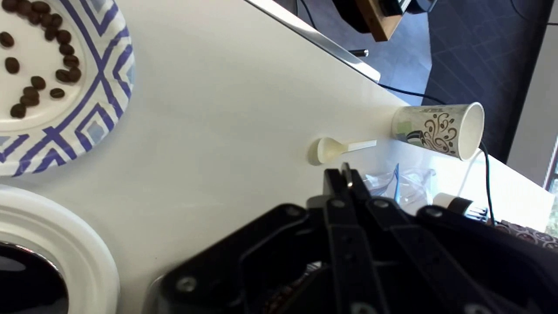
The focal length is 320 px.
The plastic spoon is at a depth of 43.3 centimetres.
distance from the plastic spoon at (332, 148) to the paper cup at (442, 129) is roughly 16.8 centimetres
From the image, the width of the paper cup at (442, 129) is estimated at 6.9 centimetres.
